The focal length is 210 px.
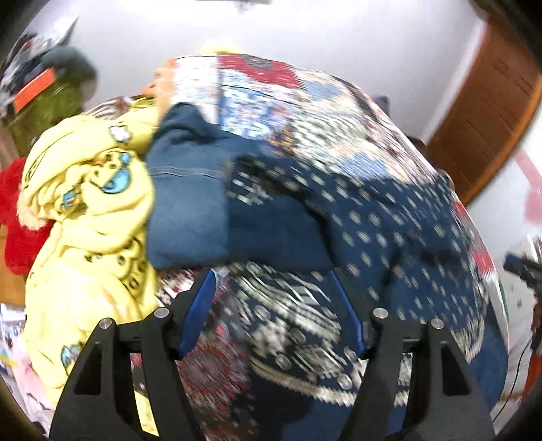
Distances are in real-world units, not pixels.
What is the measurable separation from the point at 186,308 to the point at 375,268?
0.202 metres

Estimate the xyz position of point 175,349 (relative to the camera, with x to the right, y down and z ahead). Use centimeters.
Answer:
(-3.3, 4.5, 5.6)

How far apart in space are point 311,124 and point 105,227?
1.320 ft

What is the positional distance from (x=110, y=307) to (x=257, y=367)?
0.161 m

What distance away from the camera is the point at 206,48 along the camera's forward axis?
0.840m

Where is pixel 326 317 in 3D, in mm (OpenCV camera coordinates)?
(53, 96, 183)

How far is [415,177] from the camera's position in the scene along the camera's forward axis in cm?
44.1

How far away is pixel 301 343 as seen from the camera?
0.168m

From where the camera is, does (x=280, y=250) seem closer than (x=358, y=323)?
No

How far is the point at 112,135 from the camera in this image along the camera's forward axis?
8.31 inches

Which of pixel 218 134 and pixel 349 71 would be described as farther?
pixel 349 71

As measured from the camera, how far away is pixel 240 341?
0.170m

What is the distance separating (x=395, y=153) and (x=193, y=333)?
0.601 meters

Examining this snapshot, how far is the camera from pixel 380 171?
324 millimetres

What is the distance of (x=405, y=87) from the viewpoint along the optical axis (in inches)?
47.61

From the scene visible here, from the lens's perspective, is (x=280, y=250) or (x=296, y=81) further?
(x=296, y=81)

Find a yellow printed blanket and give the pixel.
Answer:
[88, 210]

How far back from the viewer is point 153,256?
0.217 metres
